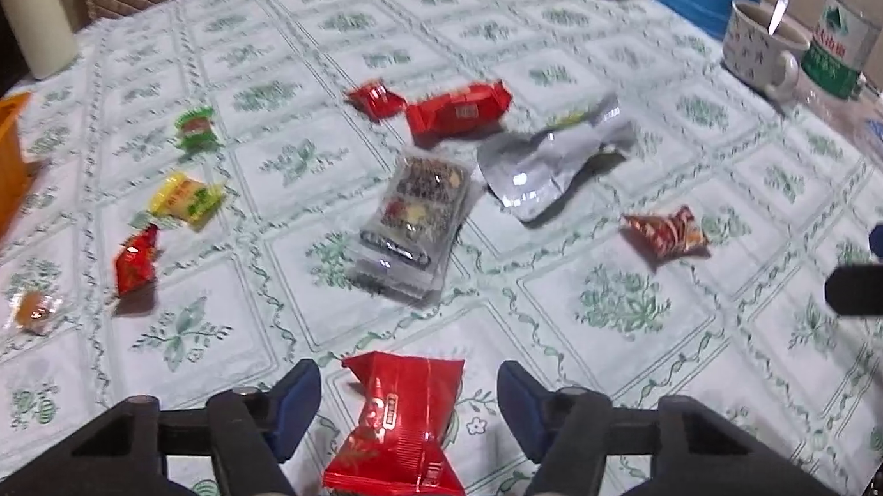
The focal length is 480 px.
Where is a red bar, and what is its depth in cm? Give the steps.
Position in the image: (460, 110)
Endpoints: (410, 127), (510, 94)
Size in pixels = sqrt((510 - 410)^2 + (127 - 94)^2) = 105 px
Real size ≈ 6.6 cm
Depth = focal length * real size / size in pixels = 480 * 6.6 / 105 = 30.2 cm
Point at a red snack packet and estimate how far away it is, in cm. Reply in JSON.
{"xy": [401, 428], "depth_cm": 15.7}
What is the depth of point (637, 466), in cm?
16.9
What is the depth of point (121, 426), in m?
0.078
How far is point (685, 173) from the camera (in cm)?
27.4
